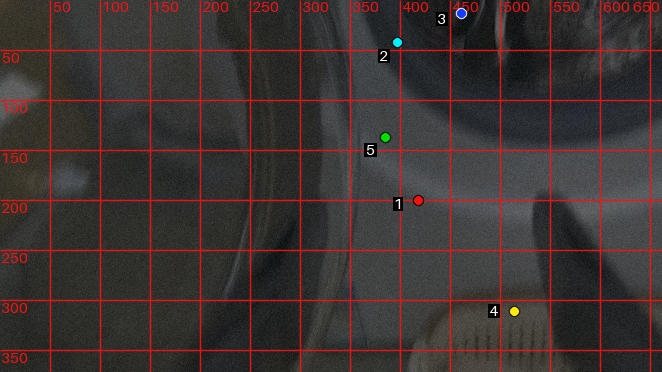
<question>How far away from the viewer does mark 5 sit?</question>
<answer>49.5 cm</answer>
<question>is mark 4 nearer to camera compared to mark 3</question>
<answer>yes</answer>
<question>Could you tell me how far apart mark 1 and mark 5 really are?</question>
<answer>7.1 cm</answer>
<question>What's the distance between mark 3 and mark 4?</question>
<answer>46.4 cm</answer>
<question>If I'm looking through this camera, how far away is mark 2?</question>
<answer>43.7 cm</answer>
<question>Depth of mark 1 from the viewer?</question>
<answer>51.1 cm</answer>
